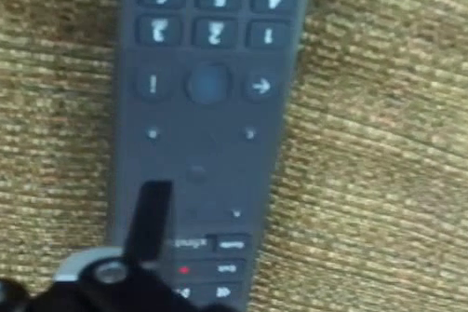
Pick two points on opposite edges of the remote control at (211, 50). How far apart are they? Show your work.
Physical span ≈ 4.4 cm
Edge pixels: (119, 45), (296, 55)
Span in pixels = √((296 - 119)² + (55 - 45)²) = 177 px
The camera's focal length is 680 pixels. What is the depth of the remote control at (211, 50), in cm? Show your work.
Distance = focal length · physical span / span in pixels = 680 · 4.4 / 177 = 16.9 cm
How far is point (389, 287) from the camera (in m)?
0.234
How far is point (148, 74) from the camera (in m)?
0.166
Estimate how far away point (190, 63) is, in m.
0.166
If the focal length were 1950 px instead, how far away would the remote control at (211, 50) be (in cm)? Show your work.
Distance = focal length · physical span / span in pixels = 1950 · 4.4 / 177 = 48.5 cm
